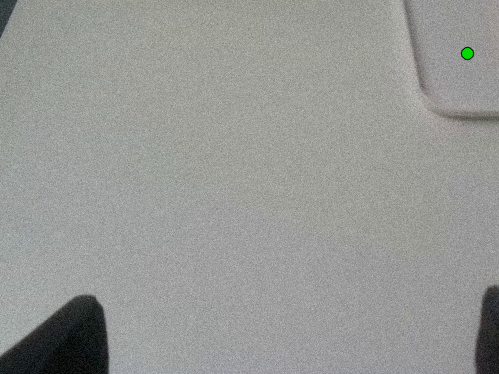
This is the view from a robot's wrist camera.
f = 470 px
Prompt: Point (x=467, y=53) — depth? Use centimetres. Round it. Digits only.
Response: 49

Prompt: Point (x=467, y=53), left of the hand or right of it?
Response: right

